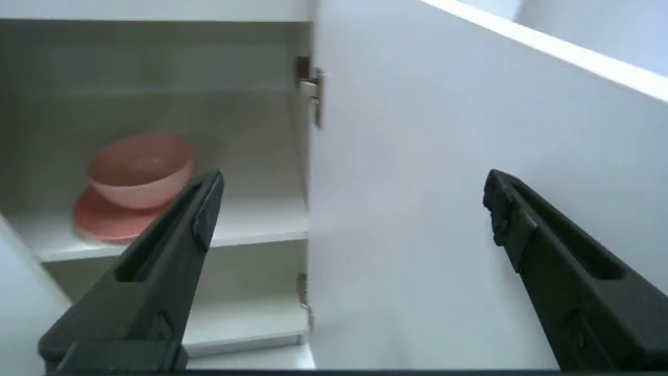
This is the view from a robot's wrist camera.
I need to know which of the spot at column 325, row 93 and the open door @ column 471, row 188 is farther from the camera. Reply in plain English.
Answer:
As for the spot at column 325, row 93 and the open door @ column 471, row 188, the farther away is the spot at column 325, row 93.
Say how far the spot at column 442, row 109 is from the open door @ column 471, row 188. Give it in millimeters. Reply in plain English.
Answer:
The spot at column 442, row 109 and the open door @ column 471, row 188 sit about 40 mm from each other.
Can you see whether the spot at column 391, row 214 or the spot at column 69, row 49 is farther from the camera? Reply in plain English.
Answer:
Of the spot at column 391, row 214 and the spot at column 69, row 49, the more remote from the camera is the spot at column 69, row 49.
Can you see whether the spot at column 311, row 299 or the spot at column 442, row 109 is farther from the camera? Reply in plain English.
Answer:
Of the two, the spot at column 311, row 299 and the spot at column 442, row 109, the farther is the spot at column 311, row 299.
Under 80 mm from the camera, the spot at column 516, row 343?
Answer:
No.
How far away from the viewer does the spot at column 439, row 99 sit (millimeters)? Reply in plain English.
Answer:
The distance from the camera to the spot at column 439, row 99 comes out to 159 mm.
